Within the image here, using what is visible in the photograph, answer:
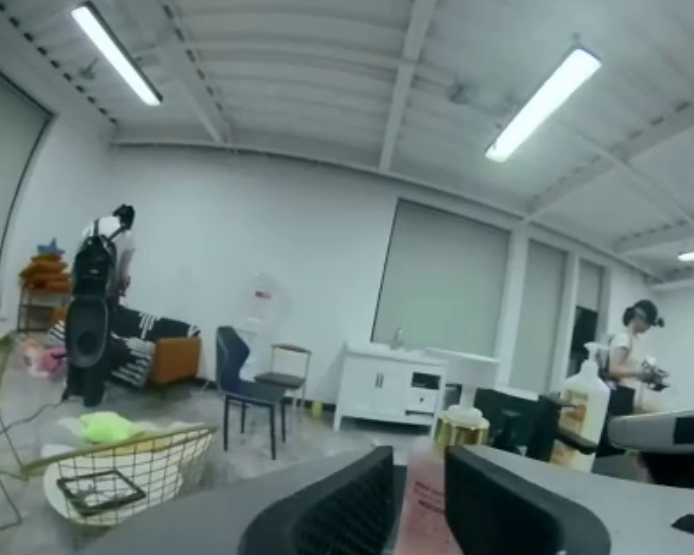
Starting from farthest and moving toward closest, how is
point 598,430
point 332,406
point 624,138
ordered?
1. point 332,406
2. point 624,138
3. point 598,430

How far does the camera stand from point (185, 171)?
3207 mm

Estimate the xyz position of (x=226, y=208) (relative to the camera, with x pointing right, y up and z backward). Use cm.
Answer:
(-141.2, 80.6, -312.6)

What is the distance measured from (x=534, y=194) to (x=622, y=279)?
236.7 centimetres

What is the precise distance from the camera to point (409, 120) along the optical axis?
239.0 cm

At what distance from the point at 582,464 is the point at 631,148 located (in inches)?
105.15

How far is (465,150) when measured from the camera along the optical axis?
252.8cm

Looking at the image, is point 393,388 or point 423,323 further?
point 423,323

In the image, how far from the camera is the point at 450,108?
2.074 m

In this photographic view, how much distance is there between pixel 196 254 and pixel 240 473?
239.9 cm

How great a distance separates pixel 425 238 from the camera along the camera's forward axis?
316.5cm

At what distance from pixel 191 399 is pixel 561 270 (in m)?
4.824

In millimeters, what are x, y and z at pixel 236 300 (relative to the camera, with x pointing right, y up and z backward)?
(-1209, -228, -2936)

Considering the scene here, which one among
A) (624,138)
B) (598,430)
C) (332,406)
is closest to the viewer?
(598,430)

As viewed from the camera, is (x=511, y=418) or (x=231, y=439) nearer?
(x=511, y=418)

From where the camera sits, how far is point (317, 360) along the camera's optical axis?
2.825 metres

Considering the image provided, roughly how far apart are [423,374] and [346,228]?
183.2cm

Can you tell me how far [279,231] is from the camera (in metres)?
3.087

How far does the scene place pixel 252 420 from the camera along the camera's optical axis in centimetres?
217.3

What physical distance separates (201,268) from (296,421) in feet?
6.417

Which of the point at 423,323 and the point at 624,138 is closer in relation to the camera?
the point at 624,138

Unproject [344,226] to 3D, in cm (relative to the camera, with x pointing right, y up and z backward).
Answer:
(-3.9, 58.9, -312.3)

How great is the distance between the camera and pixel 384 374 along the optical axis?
231.0 cm
